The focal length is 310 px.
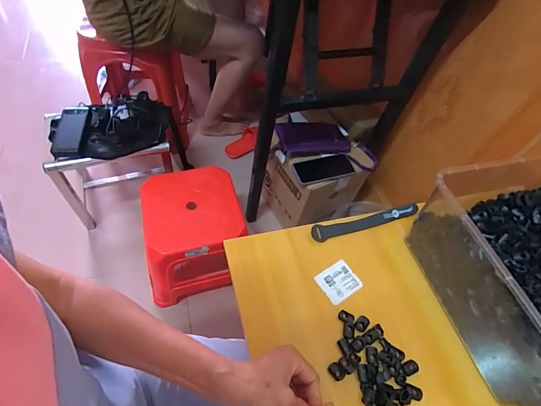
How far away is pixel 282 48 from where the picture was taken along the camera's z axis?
118.9 centimetres

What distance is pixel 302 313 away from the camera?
0.44 metres

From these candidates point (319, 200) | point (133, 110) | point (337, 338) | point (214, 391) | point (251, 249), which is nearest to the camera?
point (214, 391)

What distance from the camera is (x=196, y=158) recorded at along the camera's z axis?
1294mm

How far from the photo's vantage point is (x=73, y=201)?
886mm

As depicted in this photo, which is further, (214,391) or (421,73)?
(421,73)

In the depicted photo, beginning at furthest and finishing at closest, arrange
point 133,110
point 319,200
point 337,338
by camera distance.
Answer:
point 319,200 > point 133,110 > point 337,338

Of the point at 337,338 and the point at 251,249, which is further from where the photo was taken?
the point at 251,249

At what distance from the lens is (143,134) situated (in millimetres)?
802

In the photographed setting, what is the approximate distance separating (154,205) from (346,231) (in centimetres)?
49.6

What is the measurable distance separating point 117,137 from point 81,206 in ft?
0.96

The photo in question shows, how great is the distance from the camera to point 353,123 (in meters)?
1.00

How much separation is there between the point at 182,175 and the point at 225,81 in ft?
1.55

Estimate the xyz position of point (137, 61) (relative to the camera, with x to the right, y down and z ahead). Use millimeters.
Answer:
(-417, -442, 935)

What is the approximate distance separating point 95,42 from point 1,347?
3.196 feet

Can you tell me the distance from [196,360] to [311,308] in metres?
0.19

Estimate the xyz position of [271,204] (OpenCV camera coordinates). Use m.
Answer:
(-0.001, 0.004, 1.086)

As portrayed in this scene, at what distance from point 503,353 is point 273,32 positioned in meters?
1.05

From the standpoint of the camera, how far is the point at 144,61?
0.93 m

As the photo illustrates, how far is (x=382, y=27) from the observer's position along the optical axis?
69.6cm

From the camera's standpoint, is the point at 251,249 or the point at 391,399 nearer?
the point at 391,399

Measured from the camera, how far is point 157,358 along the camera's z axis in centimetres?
31.4

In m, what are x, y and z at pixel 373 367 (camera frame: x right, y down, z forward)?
(0.130, 0.209, 0.403)
